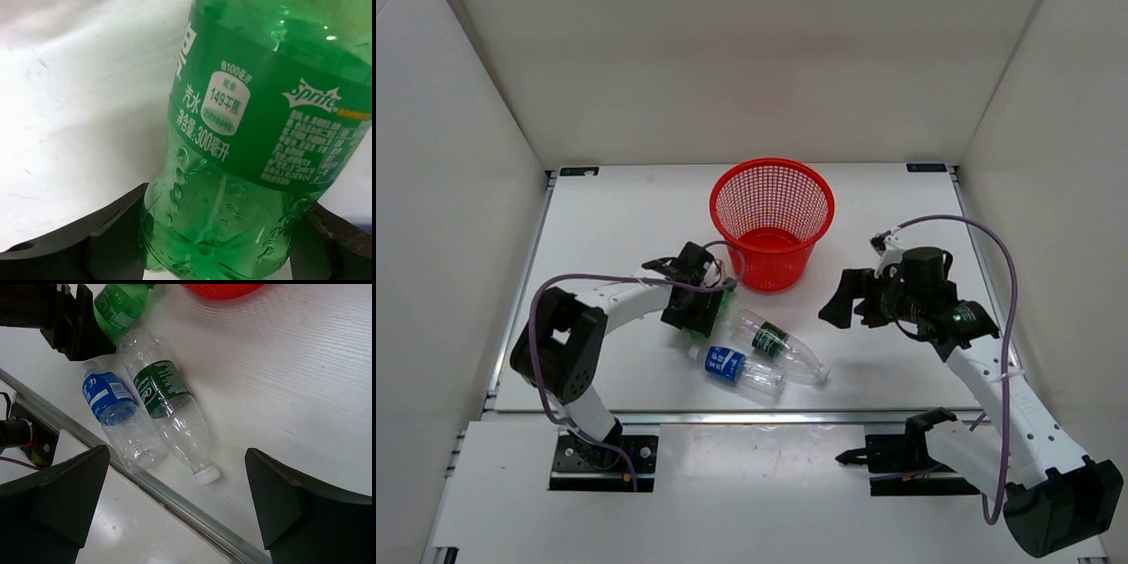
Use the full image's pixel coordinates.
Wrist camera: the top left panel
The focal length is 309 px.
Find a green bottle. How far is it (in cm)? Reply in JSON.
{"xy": [283, 99], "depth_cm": 7.5}
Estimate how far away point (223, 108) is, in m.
0.08
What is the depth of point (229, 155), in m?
0.08
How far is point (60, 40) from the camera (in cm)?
11.3
